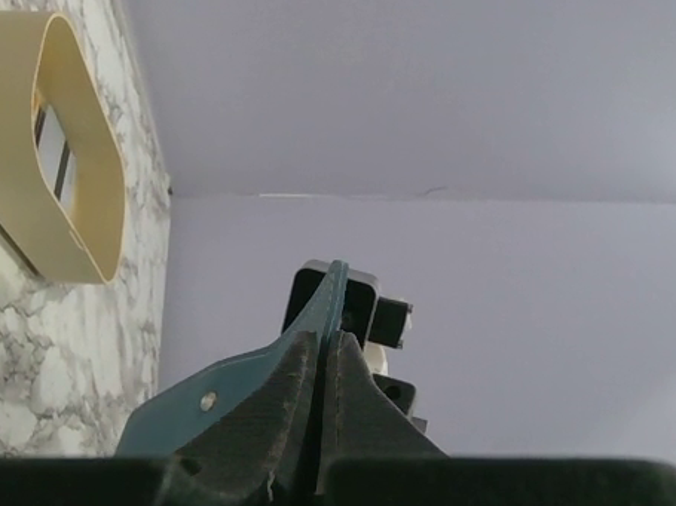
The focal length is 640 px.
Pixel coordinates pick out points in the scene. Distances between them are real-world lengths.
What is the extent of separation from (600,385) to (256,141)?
1.965 ft

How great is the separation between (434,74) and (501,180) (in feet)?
0.87

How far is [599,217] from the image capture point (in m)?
1.03

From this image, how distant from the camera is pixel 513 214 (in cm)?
102.8

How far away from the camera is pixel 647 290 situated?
97.9 cm

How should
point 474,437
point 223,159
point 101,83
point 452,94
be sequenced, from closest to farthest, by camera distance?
point 101,83, point 452,94, point 474,437, point 223,159

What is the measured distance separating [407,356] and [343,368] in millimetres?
814

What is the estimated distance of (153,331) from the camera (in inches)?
32.55

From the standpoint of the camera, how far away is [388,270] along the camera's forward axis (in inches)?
38.20

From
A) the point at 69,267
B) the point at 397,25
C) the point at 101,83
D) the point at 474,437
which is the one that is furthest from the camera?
the point at 474,437

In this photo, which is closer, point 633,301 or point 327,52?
point 327,52

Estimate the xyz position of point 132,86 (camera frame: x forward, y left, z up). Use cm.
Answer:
(71.3, 22.4, 18.2)

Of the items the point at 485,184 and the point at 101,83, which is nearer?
the point at 101,83

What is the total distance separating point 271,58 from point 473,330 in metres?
0.47

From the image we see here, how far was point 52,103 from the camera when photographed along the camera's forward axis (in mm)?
412

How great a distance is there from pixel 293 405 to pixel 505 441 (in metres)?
0.84

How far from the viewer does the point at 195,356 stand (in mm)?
891

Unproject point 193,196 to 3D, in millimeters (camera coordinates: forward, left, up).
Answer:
(1012, 224, 88)

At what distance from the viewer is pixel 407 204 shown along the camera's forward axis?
1029 millimetres

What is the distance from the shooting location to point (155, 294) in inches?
33.18

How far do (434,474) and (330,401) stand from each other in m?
0.07

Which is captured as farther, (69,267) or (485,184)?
(485,184)

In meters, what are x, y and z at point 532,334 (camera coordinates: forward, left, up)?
(0.936, -0.287, -0.120)
